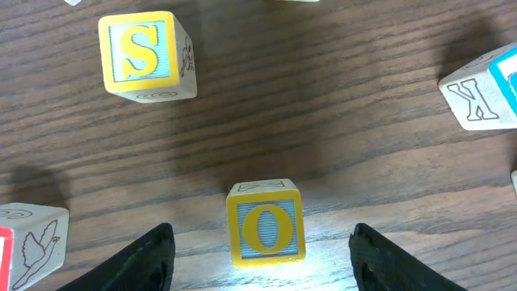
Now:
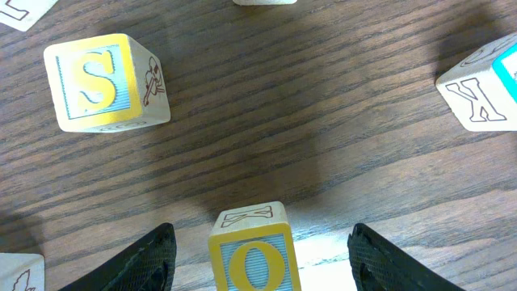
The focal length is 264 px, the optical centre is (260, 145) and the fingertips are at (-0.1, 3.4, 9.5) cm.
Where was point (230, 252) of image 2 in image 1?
[245, 213]
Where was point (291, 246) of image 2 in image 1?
[299, 212]
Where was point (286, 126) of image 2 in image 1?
[300, 111]
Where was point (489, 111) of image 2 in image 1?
[484, 110]
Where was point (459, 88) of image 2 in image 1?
[459, 88]
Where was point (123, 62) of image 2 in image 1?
[166, 36]
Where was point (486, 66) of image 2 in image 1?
[484, 68]
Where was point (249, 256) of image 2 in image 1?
[261, 218]
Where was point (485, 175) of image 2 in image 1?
[477, 172]
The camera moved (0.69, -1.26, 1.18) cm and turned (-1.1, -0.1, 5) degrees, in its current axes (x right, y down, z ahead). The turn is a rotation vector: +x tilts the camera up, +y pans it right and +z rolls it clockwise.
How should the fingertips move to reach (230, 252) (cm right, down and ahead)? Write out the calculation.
Match in image 1: (245, 213)
Lens distortion: small
With the camera's turn undone = (245, 213) rotated by (1.1, 0.1, -5) degrees = (251, 209)
Parallax in y = 209 - 252 = -43 px
Pixels from centre = 209 - 145 = 64 px
Depth = (focal length × move down - pixels from centre × move ahead) / parallax = (264 × (-1.26) - 64 × 1.18) / (-43) = (-332.64 - 75.52) / (-43) = -408.16 / (-43) = 9.5 cm
Right of the camera = (x - centre x) × depth / focal length = (230 - 260) × 9.5 / 264 = -1.1 cm
Down from the camera = (y - centre y) × depth / focal length = (252 - 145) × 9.5 / 264 = 3.9 cm
Offset = (right, down, depth) - fingertips = (-1.1, 3.9, 9.5) - (-0.1, 3.4, 9.5) = (-1.0, 0.5, 0.0) cm
Between the fingers? yes
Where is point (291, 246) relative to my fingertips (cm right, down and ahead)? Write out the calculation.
Match in image 1: (299, 212)
Lens distortion: small
With the camera's turn undone = (299, 212) rotated by (1.1, 0.1, -5) degrees = (305, 203)
Parallax in y = 203 - 246 = -43 px
Pixels from centre = 203 - 145 = 58 px
Depth = (focal length × move down - pixels from centre × move ahead) / parallax = (264 × (-1.26) - 58 × 1.18) / (-43) = (-332.64 - 68.44) / (-43) = -401.08 / (-43) = 9.3 cm
Right of the camera = (x - centre x) × depth / focal length = (291 - 260) × 9.3 / 264 = 1.1 cm
Down from the camera = (y - centre y) × depth / focal length = (246 - 145) × 9.3 / 264 = 3.6 cm
Offset = (right, down, depth) - fingertips = (1.1, 3.6, 9.3) - (-0.1, 3.4, 9.5) = (1.2, 0.2, -0.2) cm
Between the fingers? yes
